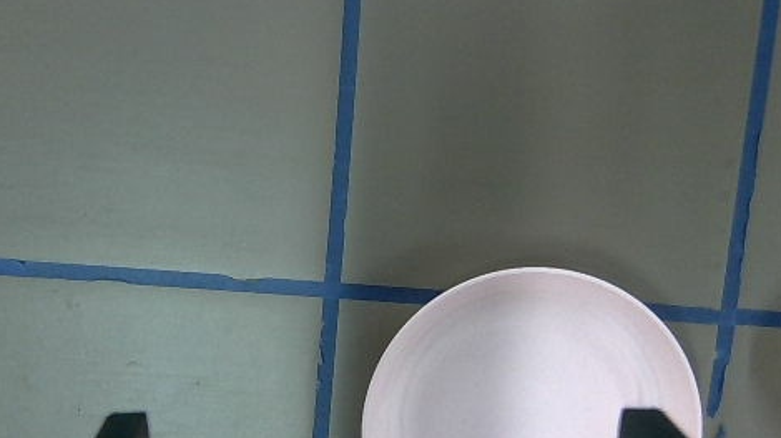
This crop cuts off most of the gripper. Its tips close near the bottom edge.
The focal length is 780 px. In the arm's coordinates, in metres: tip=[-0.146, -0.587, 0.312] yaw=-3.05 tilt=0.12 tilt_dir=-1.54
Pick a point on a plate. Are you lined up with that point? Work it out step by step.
Plate: pixel (499, 394)
Going straight down, the gripper lands at: (353, 262)
Gap right in the picture: about 0.088 m
Gap up in the picture: about -0.082 m
Picture right, in the arm's axes = (cos(yaw), sin(yaw)) = (cos(-3.05), sin(-3.05)) = (-0.996, -0.091)
Picture up, in the arm's axes = (-sin(yaw), cos(yaw)) = (0.091, -0.996)
Move = gap right * picture right + gap up * picture up = 0.088 * (-0.996, -0.091) + (-0.082) * (0.091, -0.996) = (-0.095, 0.074) m
New position = tip + move = (-0.146, -0.587) + (-0.095, 0.074) = (-0.241, -0.513) m
Distance to move = sqrt((-0.095)^2 + 0.074^2) = 0.120 m
Lined up (within 0.02 m)? 0.120 >= 0.02, so no
